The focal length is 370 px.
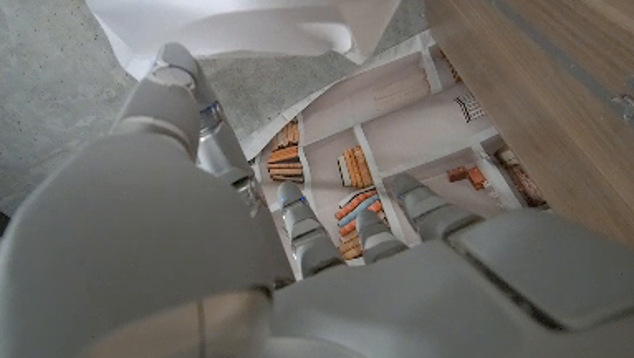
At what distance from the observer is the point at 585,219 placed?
53.0 centimetres

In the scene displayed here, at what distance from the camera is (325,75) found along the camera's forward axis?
3.393 feet

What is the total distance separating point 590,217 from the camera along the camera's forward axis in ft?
1.694

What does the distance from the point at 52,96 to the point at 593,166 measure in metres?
1.175

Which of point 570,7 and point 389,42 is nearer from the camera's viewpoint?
point 570,7

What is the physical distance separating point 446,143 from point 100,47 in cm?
86.1

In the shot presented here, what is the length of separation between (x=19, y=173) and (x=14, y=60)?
1.333ft

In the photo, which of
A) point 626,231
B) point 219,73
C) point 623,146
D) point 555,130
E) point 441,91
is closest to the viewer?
point 623,146

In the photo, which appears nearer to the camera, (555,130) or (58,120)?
(555,130)

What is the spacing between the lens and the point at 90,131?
1.033m

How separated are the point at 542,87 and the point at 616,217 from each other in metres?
0.165

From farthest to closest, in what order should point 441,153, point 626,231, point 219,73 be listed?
point 219,73, point 441,153, point 626,231

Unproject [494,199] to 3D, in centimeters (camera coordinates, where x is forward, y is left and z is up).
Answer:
(70.7, -30.6, -3.3)

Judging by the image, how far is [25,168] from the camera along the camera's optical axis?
1.082m

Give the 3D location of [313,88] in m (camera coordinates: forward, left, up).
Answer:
(1.054, 0.016, 0.236)

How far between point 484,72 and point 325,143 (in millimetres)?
383

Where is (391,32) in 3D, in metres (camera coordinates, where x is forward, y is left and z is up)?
(0.982, -0.182, 0.346)

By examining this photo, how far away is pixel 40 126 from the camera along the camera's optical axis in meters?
0.994

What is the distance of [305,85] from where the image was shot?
1045 millimetres

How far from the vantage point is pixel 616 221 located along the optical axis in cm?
46.0

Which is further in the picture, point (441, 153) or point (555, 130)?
point (441, 153)

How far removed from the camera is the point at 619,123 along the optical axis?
39.4cm

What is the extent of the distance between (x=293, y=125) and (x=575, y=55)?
70.3 centimetres
